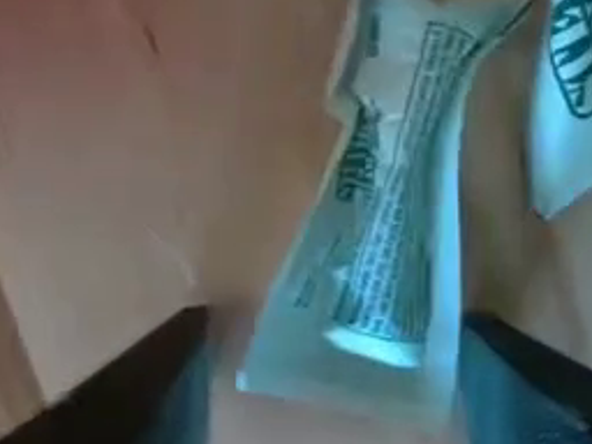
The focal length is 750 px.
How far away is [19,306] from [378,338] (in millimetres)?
51

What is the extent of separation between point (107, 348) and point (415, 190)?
0.159 feet

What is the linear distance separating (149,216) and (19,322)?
2.4 centimetres

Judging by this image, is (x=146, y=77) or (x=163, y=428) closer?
(x=163, y=428)

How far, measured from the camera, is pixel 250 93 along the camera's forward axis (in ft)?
0.33

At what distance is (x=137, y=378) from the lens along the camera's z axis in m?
0.08

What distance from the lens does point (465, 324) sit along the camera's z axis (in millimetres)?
103

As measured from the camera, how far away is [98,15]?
100 mm

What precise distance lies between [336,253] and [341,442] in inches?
1.15

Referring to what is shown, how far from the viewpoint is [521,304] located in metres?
0.11

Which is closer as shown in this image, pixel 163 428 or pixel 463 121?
pixel 163 428

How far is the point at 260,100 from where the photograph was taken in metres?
0.10

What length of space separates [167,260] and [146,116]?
0.066 feet

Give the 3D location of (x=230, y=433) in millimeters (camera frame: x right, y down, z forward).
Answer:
(-10, 31, 108)

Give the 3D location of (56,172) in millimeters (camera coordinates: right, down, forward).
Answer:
(-33, -7, 103)

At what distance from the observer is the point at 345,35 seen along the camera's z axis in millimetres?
100

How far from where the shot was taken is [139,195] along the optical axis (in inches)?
4.07

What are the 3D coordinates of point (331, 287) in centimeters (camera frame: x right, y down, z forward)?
(0.5, 0.9, 10.0)

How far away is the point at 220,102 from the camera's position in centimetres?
10.2

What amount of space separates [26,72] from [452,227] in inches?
2.39
